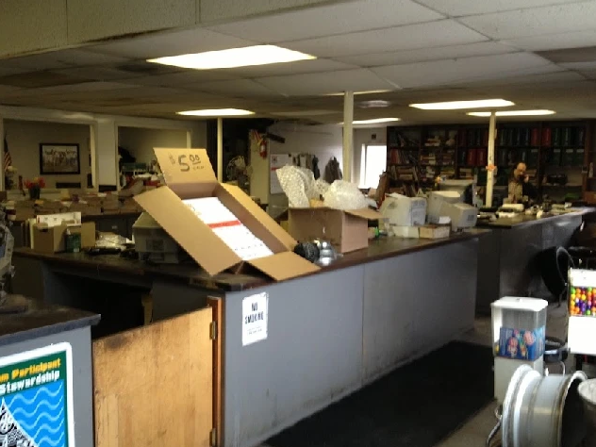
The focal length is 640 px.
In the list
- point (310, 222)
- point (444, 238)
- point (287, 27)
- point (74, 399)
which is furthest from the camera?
point (444, 238)

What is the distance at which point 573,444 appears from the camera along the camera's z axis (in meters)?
1.96

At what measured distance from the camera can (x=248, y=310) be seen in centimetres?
325

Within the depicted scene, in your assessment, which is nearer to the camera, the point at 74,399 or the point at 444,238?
the point at 74,399

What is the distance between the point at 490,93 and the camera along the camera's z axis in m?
6.19

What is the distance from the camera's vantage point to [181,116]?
32.1 feet

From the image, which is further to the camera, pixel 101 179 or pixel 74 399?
pixel 101 179

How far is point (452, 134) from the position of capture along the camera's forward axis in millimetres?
11377

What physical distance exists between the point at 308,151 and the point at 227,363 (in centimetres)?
864

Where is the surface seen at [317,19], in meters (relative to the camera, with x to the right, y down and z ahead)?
(0.09, -0.96, 3.02)

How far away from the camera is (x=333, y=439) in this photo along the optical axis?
3.44 meters

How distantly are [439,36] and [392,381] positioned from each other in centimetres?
229

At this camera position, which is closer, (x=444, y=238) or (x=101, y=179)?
(x=444, y=238)

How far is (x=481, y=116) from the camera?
931 cm

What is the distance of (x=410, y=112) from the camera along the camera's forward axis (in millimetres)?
8567

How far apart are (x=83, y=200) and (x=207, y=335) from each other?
5.22m

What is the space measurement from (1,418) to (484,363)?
3.61 meters

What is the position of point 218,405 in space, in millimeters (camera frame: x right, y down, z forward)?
(-399, 908, 3177)

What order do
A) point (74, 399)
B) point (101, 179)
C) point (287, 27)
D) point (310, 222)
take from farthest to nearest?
point (101, 179) → point (310, 222) → point (287, 27) → point (74, 399)

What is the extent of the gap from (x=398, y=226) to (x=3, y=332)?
358cm

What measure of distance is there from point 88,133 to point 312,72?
24.5 feet

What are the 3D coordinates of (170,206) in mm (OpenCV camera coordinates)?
(-687, -89, 3434)

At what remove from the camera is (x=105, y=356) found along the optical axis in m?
2.58
